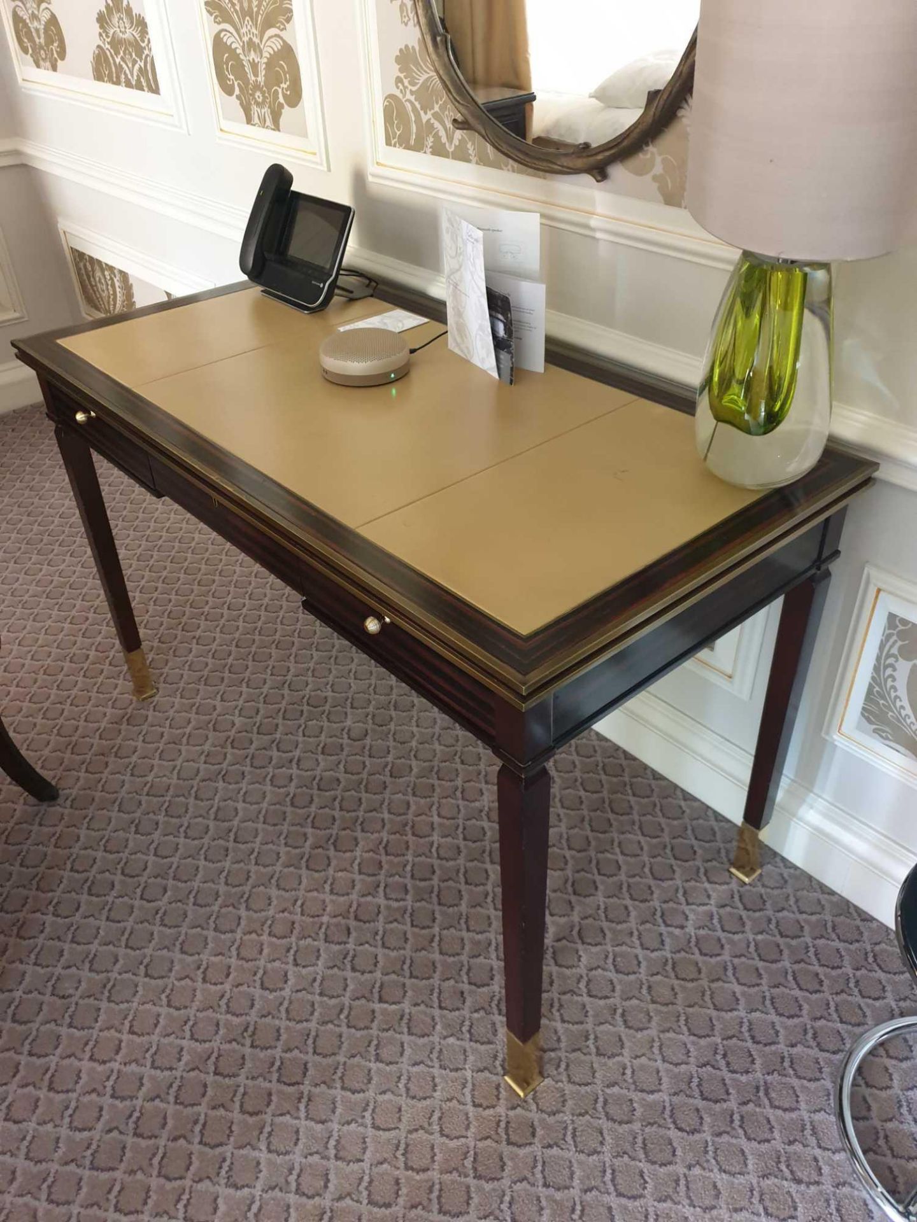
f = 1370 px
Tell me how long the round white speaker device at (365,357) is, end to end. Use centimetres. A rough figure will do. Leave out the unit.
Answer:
12
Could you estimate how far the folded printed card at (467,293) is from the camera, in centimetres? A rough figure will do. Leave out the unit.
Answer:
176
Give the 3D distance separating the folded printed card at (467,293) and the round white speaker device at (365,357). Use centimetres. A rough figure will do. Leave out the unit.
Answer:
16
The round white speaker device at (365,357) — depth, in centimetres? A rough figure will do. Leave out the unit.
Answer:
178
